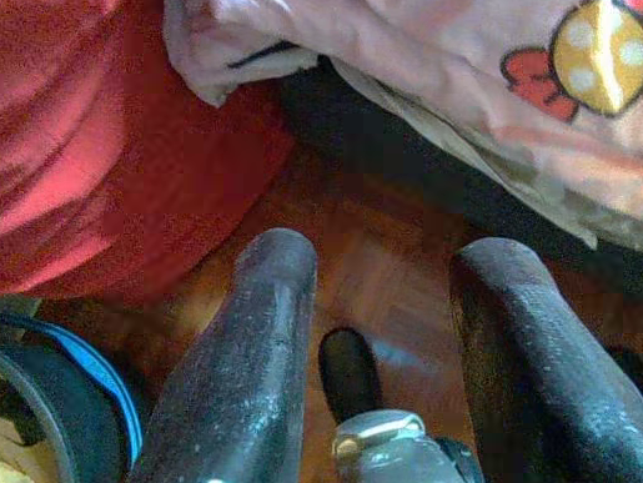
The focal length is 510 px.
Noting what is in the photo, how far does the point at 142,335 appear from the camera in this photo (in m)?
0.740

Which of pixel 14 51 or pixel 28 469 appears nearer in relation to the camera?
pixel 14 51

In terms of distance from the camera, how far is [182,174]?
54.6 centimetres

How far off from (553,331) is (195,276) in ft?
2.347

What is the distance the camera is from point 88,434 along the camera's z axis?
0.480 meters

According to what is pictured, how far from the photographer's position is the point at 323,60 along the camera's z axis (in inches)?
19.00

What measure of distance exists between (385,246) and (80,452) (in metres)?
0.429

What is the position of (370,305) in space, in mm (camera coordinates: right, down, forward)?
(67, 87, 704)

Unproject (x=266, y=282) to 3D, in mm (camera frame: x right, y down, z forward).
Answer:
(-8, 6, 79)

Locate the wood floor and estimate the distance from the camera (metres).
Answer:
(381, 258), 0.710 metres

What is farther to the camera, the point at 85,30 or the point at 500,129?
the point at 500,129

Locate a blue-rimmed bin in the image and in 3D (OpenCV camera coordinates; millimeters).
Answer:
[31,395], at (-229, 122, 419)

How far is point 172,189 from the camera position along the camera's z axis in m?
0.544

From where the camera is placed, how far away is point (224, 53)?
0.420 m

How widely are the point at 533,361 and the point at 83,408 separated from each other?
20.55 inches

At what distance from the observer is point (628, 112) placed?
301 millimetres

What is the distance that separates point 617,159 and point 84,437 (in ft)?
1.595

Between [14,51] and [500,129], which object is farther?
[500,129]

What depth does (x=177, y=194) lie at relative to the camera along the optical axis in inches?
21.82
